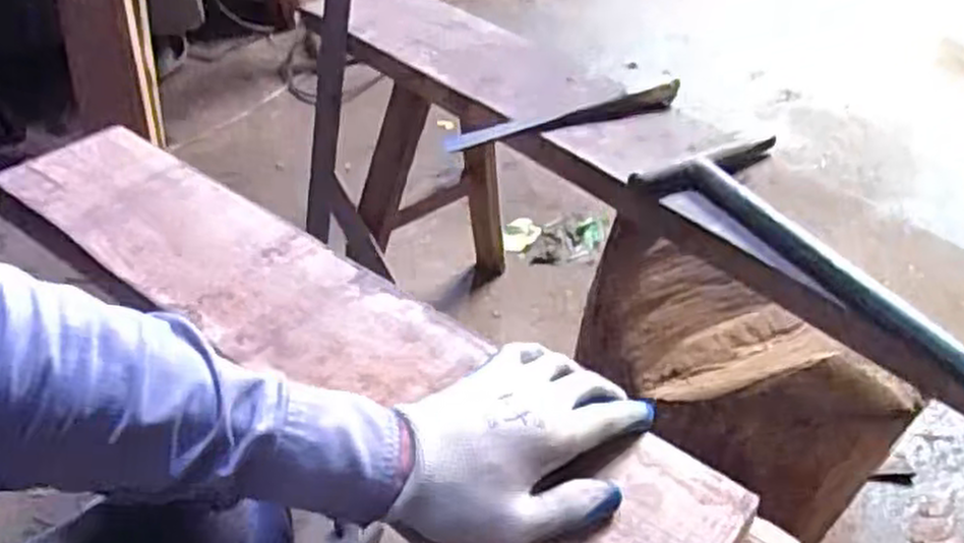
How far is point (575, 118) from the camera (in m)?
0.792
